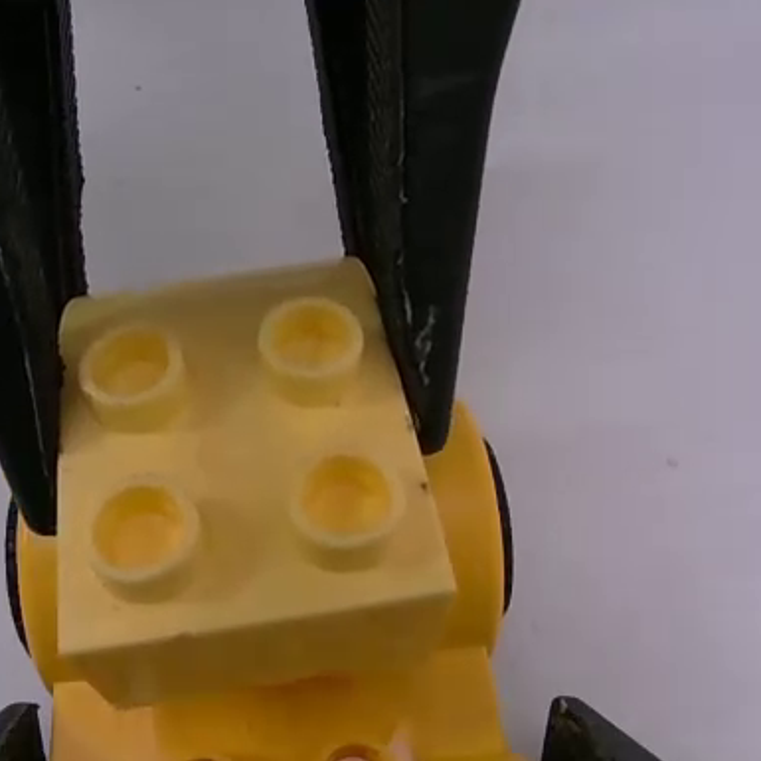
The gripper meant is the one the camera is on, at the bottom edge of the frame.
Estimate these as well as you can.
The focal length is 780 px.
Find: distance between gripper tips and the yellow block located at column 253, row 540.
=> My estimate: 36 mm.
